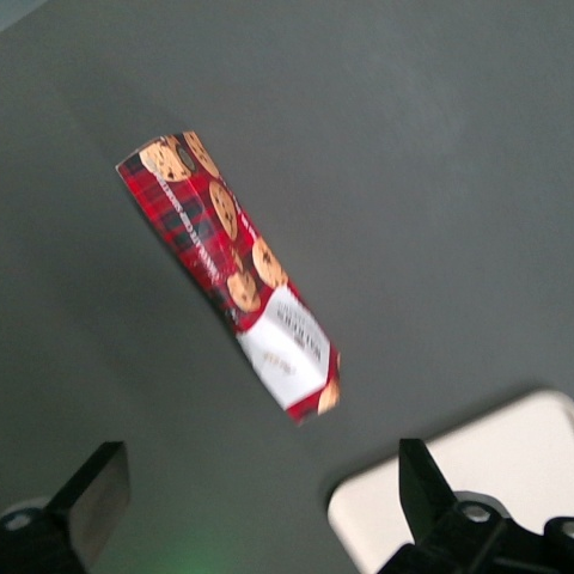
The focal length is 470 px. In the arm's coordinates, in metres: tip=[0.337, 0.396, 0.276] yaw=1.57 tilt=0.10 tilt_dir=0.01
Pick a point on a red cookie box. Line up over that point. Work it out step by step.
Red cookie box: at (227, 270)
Where the gripper would land: (278, 275)
Error right in the picture ≈ -0.034 m
Error up in the picture ≈ 0.020 m
Picture right, in the arm's axes = (cos(yaw), sin(yaw)) = (cos(1.57), sin(1.57)) = (0.001, 1.000)
Picture up, in the arm's axes = (-sin(yaw), cos(yaw)) = (-1.000, 0.001)
Move = error right * picture right + error up * picture up = -0.034 * (0.001, 1.000) + 0.020 * (-1.000, 0.001) = (-0.020, -0.034) m
Target = tip + move = (0.337, 0.396) + (-0.020, -0.034) = (0.317, 0.362) m
Length of the move = sqrt((-0.020)^2 + (-0.034)^2) = 0.039 m
Lined up already (within 0.02 m)? 0.039 >= 0.02, so no
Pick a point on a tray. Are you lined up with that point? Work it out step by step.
Tray: at (500, 471)
Where the gripper would land: (278, 275)
Error right in the picture ≈ 0.226 m
Error up in the picture ≈ -0.217 m
Picture right, in the arm's axes = (cos(yaw), sin(yaw)) = (cos(1.57), sin(1.57)) = (0.001, 1.000)
Picture up, in the arm's axes = (-sin(yaw), cos(yaw)) = (-1.000, 0.001)
Move = error right * picture right + error up * picture up = 0.226 * (0.001, 1.000) + (-0.217) * (-1.000, 0.001) = (0.217, 0.226) m
Target = tip + move = (0.337, 0.396) + (0.217, 0.226) = (0.554, 0.622) m
Length of the move = sqrt(0.217^2 + 0.226^2) = 0.313 m
Lined up (within 0.02 m)? 0.313 >= 0.02, so no
